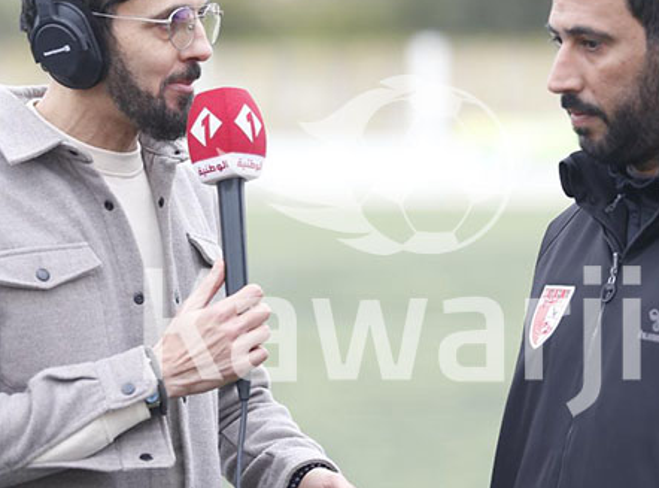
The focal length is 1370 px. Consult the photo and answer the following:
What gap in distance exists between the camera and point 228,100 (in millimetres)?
2380

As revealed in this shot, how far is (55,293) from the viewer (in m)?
2.33

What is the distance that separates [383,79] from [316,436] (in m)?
23.6

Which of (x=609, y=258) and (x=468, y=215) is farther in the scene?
(x=468, y=215)

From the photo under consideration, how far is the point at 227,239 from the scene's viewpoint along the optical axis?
2.30m

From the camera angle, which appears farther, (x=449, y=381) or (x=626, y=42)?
(x=449, y=381)

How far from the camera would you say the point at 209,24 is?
256 cm

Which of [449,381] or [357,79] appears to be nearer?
[449,381]

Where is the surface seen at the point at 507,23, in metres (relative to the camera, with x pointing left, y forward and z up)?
(-4.72, 36.17, 5.85)

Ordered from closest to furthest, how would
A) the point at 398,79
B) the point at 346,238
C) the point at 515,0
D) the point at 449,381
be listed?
the point at 449,381 < the point at 346,238 < the point at 398,79 < the point at 515,0

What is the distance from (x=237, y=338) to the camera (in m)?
2.22

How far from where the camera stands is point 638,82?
7.44 ft

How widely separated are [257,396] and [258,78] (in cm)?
2859

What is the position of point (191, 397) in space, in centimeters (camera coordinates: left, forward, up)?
(25, 252, -28)

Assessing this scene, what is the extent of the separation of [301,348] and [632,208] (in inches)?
341

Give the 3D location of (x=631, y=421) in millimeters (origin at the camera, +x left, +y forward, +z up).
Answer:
(-471, 2121, -277)

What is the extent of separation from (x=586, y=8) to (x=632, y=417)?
0.69 meters

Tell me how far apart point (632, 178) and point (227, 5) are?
34760 millimetres

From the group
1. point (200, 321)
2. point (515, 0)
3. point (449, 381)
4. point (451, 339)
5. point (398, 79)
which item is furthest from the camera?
point (515, 0)

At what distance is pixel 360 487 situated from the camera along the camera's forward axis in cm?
670

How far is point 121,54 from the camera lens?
244 centimetres

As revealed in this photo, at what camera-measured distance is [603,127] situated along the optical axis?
2.30 metres

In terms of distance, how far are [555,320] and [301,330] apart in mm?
9283
